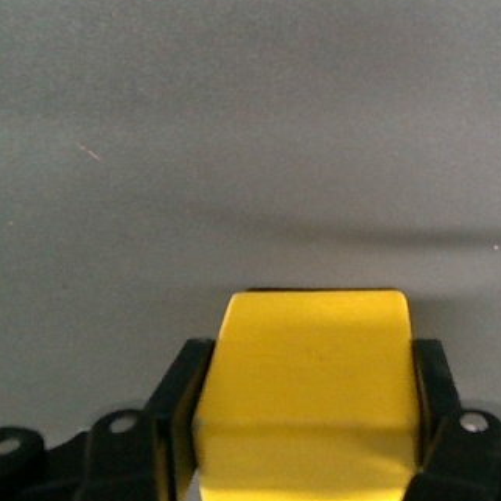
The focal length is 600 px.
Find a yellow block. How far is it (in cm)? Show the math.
Location: (307, 416)
Endpoints: (196, 413), (417, 413)
Apparent size = 417 - 196 = 221 px
True size ≈ 4.8 cm
Distance from the camera = focal length · true size / apparent size = 600 · 4.8 / 221 = 13.0 cm
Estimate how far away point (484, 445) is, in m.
0.108
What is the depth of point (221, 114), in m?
0.152
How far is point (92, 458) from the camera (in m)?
0.104
